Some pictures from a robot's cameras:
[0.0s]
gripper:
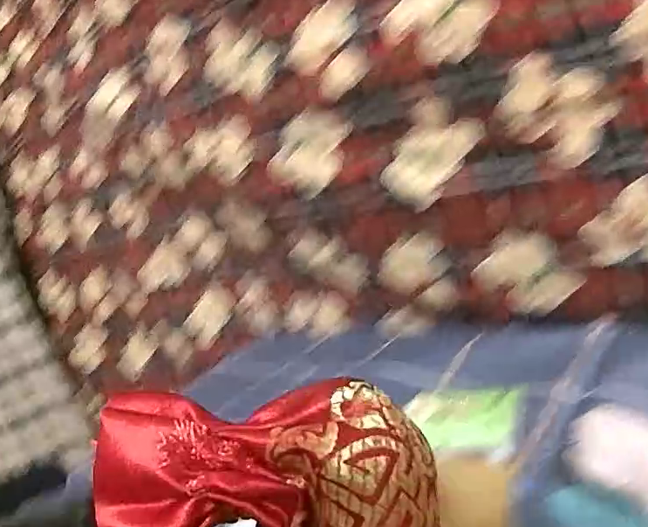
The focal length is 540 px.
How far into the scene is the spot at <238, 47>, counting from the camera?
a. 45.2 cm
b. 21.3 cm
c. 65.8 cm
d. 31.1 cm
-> a
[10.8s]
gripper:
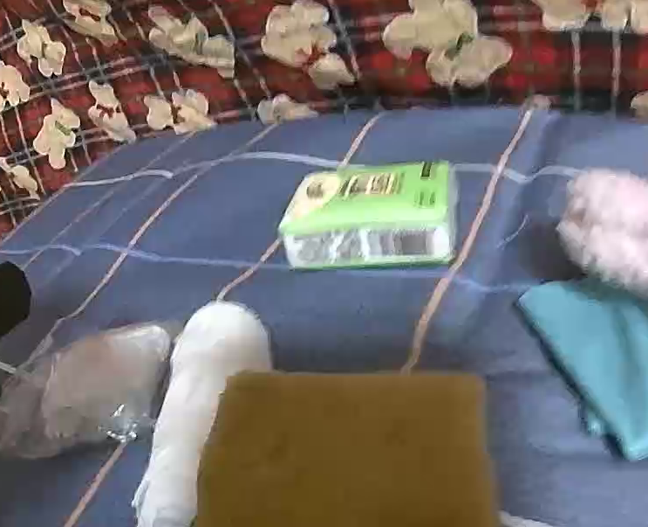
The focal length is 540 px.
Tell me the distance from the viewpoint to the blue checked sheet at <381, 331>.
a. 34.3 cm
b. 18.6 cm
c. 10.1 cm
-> b
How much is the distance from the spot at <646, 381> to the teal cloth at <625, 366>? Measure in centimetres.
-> 0.8 cm.
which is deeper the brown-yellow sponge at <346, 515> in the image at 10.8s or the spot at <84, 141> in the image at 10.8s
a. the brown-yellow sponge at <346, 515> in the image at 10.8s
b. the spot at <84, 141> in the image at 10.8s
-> b
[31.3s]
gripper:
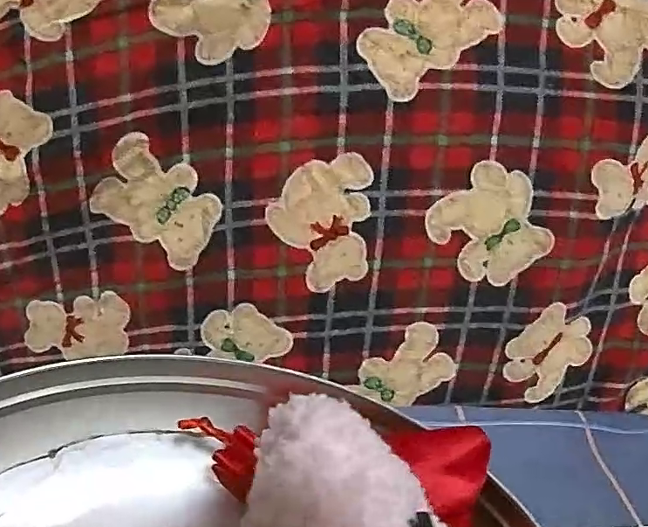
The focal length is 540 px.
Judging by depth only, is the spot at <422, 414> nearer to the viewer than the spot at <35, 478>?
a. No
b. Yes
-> a
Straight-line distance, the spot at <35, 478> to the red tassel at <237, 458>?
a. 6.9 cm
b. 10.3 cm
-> b
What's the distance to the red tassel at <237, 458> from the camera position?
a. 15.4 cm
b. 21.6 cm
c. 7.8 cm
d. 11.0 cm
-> b
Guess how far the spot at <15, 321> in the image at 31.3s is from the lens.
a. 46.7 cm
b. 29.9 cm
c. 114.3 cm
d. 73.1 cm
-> b
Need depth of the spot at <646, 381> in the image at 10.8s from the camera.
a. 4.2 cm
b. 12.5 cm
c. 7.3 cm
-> b
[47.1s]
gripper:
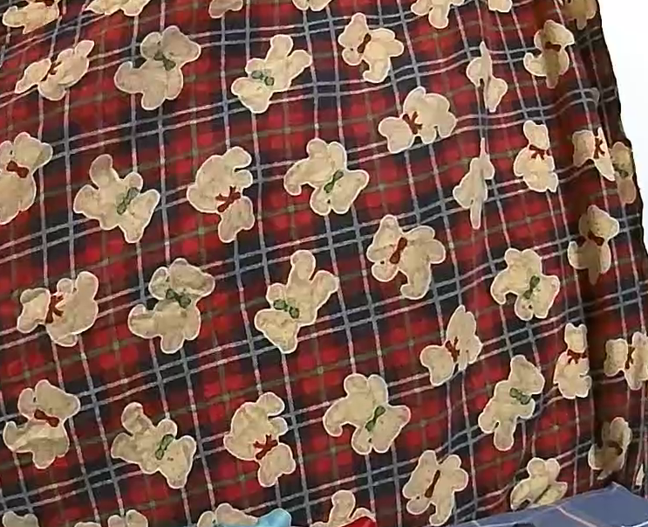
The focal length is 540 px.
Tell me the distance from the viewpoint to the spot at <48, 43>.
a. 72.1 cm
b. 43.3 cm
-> b
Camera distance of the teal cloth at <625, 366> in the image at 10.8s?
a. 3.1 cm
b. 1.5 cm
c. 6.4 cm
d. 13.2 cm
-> d
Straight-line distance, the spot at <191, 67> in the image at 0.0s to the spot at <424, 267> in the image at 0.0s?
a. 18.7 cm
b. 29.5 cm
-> b
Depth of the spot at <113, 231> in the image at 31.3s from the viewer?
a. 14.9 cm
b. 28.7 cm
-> b
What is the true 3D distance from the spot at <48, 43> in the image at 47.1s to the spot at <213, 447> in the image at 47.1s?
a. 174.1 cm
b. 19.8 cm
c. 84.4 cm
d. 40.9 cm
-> d
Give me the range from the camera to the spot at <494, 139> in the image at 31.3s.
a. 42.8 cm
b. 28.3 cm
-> b
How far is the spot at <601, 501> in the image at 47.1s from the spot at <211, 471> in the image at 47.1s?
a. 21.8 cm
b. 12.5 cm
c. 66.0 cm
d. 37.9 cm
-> d
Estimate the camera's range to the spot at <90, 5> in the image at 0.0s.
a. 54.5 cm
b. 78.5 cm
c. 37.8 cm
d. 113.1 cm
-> a
